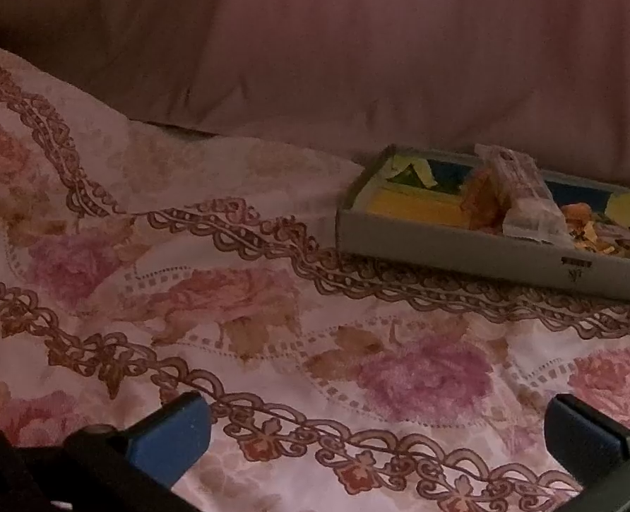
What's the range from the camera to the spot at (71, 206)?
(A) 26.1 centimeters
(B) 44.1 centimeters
B
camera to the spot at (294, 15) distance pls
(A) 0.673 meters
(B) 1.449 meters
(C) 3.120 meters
A
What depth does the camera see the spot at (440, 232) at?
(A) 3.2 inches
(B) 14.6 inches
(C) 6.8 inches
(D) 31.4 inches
B
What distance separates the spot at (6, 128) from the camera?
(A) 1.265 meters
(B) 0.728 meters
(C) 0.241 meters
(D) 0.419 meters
D
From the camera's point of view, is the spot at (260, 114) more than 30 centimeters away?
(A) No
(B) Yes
B
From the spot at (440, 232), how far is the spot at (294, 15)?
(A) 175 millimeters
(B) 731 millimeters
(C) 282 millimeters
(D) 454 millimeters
D
